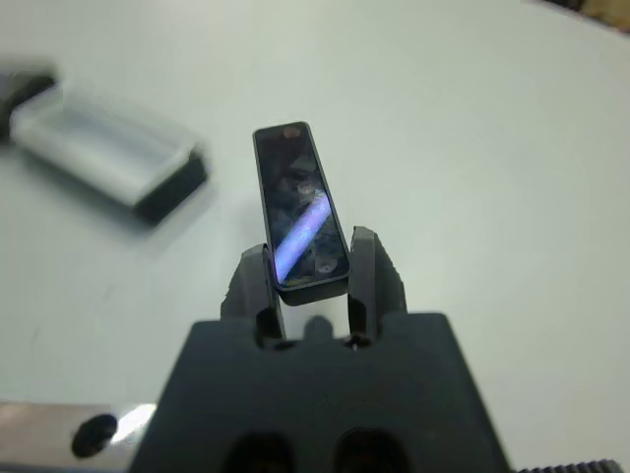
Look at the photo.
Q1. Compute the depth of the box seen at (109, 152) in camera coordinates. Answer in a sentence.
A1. In this image, the depth of the box seen at (109, 152) is roughly 16.6 cm.

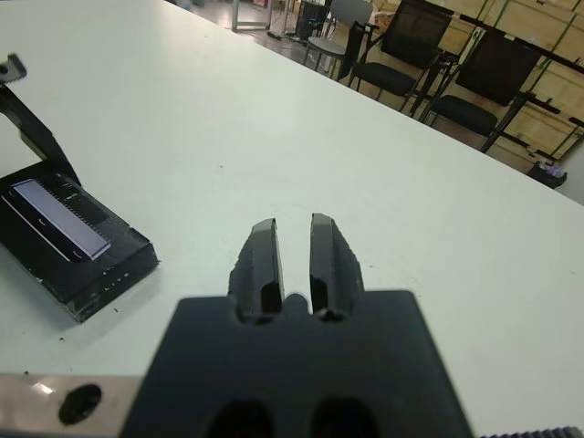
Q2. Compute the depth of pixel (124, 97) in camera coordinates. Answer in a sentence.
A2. In this image, the depth of pixel (124, 97) is roughly 33.5 cm.

